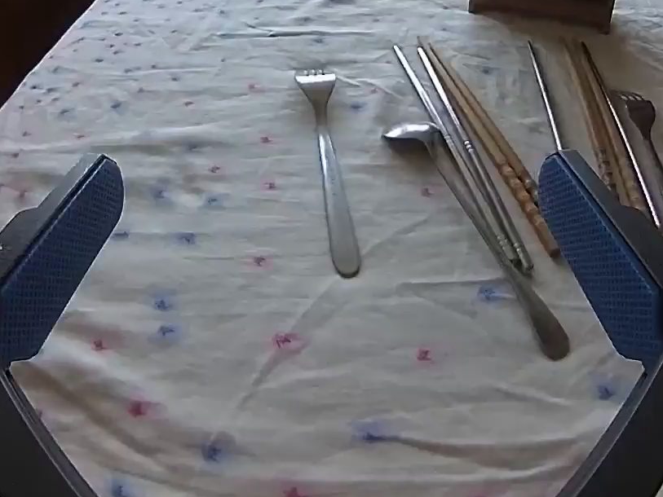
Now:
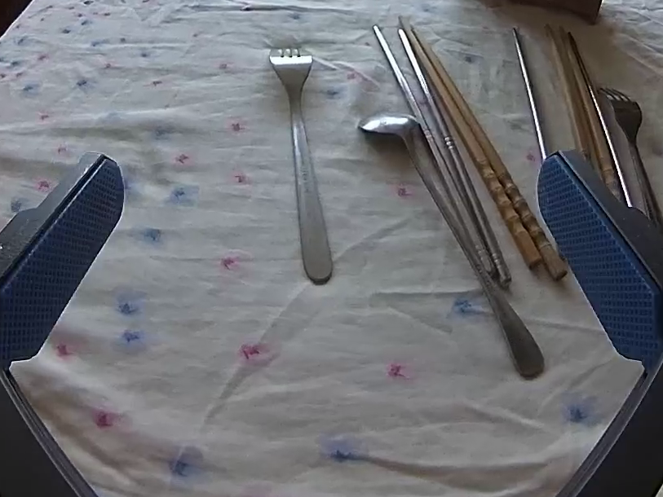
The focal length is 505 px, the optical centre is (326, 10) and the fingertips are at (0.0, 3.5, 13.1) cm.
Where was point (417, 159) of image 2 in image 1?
[439, 161]
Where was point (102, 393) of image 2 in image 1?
[136, 384]
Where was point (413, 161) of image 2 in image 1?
[435, 164]
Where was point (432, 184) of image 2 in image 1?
[454, 183]
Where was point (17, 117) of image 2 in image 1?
[53, 137]
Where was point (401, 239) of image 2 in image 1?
[425, 233]
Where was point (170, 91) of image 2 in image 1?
[200, 110]
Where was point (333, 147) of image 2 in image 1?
[358, 154]
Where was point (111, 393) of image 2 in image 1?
[145, 384]
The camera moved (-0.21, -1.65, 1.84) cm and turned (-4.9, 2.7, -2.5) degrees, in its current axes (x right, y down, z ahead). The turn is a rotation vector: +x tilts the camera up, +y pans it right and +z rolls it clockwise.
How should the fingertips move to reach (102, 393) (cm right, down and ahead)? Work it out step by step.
Same point in image 1: (136, 384)
Lens distortion: too large to triangulate
Depth by eye ~ 13.8 cm
Right of the camera ~ -8.7 cm
Down from the camera ~ 14.8 cm
Offset = (right, down, depth) - fingertips = (-8.7, 14.8, 13.8) - (0.0, 3.5, 13.1) = (-8.7, 11.3, 0.7) cm
Would closing now pinch that exact spot? no
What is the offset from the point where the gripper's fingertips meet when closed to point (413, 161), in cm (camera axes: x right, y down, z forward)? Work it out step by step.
Same point in image 1: (435, 164)
Lens distortion: small
With the camera's turn undone = (435, 164) rotated by (4.9, -2.7, 2.5) degrees = (403, 121)
Shift in y = 121 - 161 = -40 px
Pixels from centre = 121 - 10 = 111 px
Depth = (focal length * move down - pixels from centre * move ahead) / shift = (505 * (-1.65) - 111 * 1.84) / (-40) = (-833.25 - 204.24) / (-40) = -1037.49 / (-40) = 25.9 cm
Right of the camera ~ 4.7 cm
Down from the camera ~ 8.1 cm
Offset = (right, down, depth) - fingertips = (4.7, 8.1, 25.9) - (0.0, 3.5, 13.1) = (4.7, 4.6, 12.8) cm
Would closing now pinch that exact spot? no
